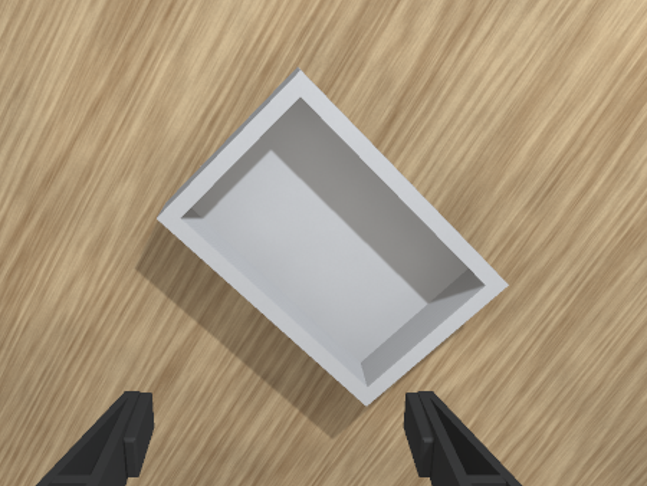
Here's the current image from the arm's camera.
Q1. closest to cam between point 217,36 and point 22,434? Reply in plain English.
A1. Closer: point 217,36

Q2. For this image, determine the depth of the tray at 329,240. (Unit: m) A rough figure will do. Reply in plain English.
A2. Roughly 0.22 m from the viewpoint.

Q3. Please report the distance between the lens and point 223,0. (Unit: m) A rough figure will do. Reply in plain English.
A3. 0.20 m.

